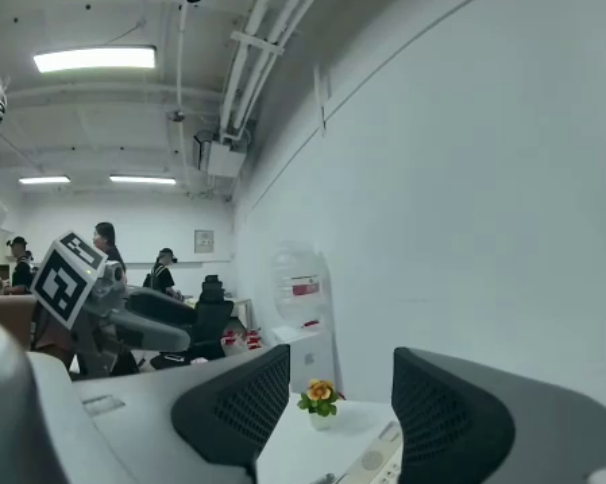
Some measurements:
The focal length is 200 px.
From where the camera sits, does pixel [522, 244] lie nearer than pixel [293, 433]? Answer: Yes.
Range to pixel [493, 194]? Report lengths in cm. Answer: Roughly 38.7 centimetres.
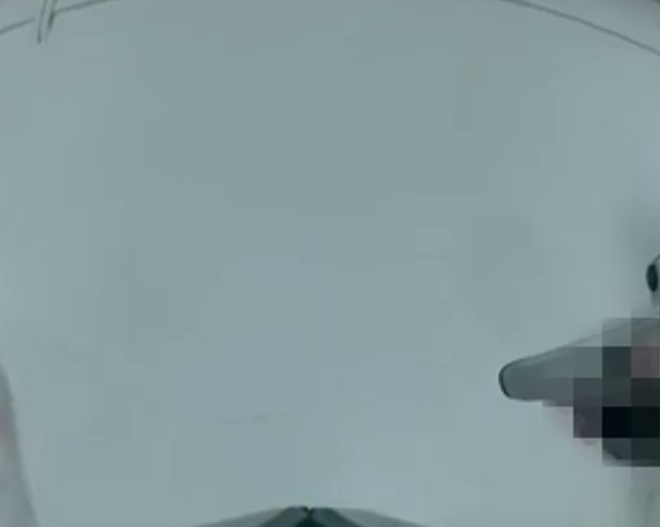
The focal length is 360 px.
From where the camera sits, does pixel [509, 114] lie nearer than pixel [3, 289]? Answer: No.
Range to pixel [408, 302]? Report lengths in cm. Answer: Roughly 70.9 centimetres.
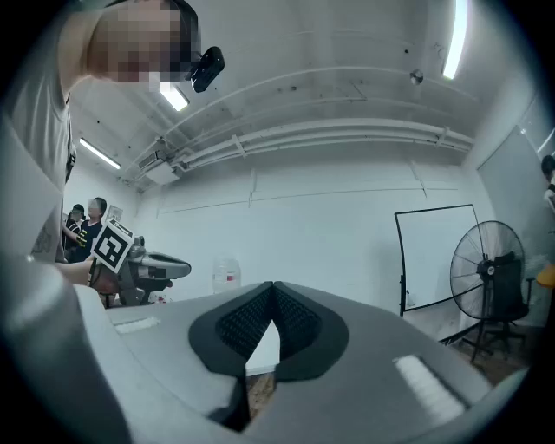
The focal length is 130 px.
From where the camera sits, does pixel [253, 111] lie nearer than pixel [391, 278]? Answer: No.
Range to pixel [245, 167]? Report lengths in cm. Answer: Roughly 209.2 centimetres.
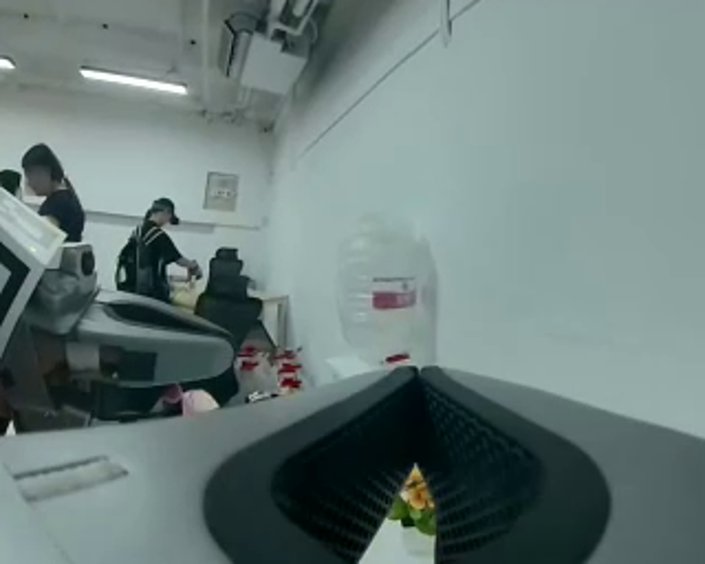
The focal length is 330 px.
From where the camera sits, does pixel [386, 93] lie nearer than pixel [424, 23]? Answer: No.
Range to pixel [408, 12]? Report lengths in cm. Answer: Roughly 122.9 centimetres.
